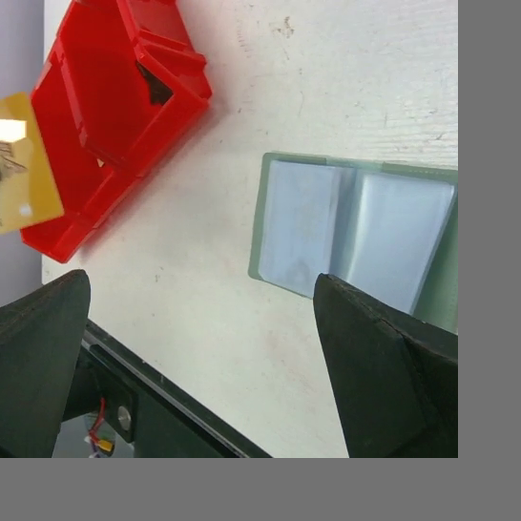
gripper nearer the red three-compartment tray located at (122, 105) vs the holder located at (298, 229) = the holder
